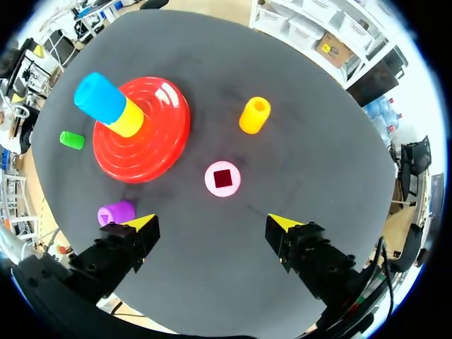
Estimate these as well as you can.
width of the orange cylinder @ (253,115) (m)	0.030
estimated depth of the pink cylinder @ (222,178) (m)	0.150
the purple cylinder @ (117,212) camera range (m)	0.155
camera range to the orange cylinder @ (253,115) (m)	0.160
